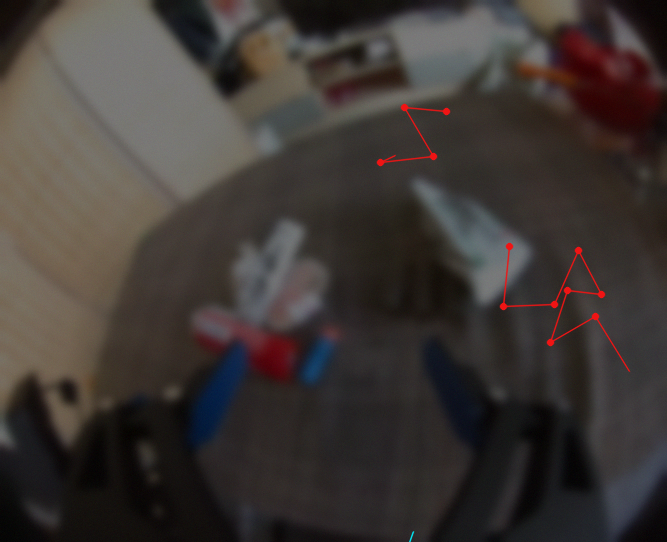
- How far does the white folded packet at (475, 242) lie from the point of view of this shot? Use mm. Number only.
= 161
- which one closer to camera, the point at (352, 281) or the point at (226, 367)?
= point at (226, 367)
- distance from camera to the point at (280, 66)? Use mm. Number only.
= 1034
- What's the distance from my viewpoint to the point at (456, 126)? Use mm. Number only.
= 277
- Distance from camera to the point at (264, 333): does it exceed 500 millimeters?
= nope
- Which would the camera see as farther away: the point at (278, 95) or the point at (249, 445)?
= point at (278, 95)
